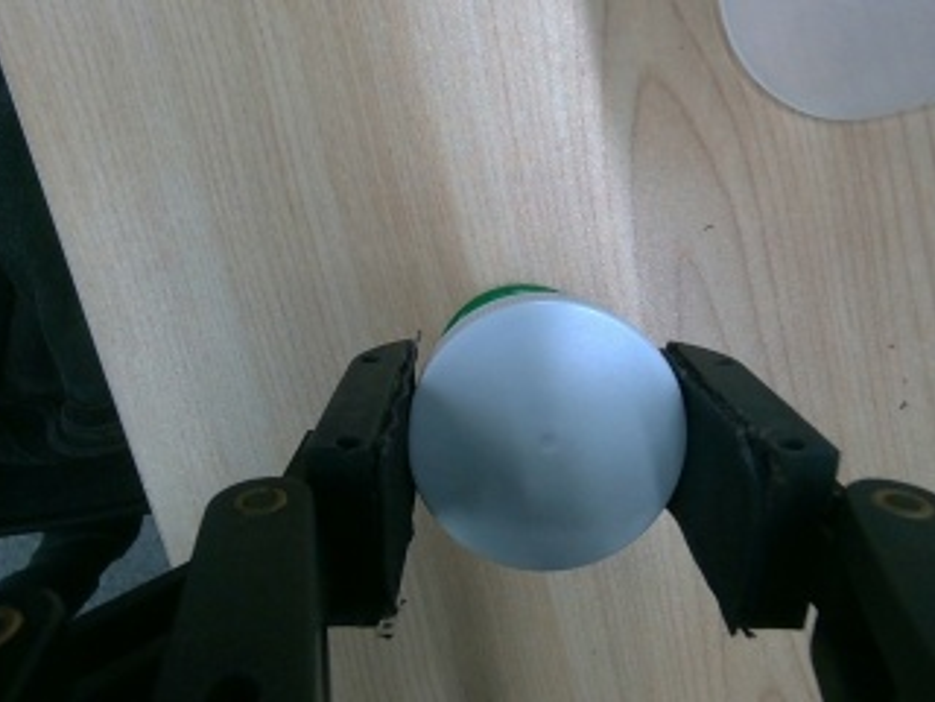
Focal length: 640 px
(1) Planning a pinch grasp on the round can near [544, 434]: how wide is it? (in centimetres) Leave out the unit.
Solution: 3.9
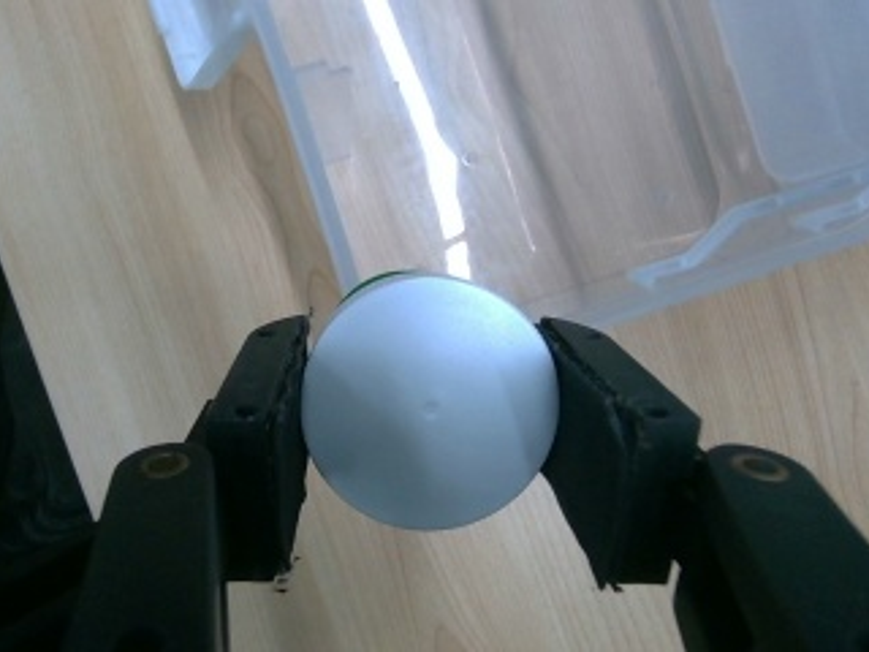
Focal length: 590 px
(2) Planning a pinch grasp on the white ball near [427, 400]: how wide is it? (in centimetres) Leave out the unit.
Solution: 3.9
